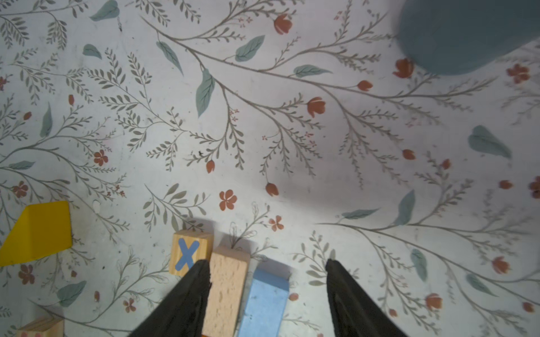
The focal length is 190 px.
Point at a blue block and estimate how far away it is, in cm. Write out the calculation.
Location: (269, 291)
Edge pixels: (247, 302), (283, 312)
Apparent size = sqrt((283 - 247)^2 + (312 - 302)^2) = 37 px
Physical size: about 2.8 cm
Distance from the camera = focal length * physical size / apparent size = 190 * 2.8 / 37 = 14.4 cm
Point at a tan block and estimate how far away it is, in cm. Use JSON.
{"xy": [229, 262], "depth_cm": 14.6}
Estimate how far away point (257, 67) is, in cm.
16.5
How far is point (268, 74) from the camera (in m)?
0.164
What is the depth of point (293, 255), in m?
0.154
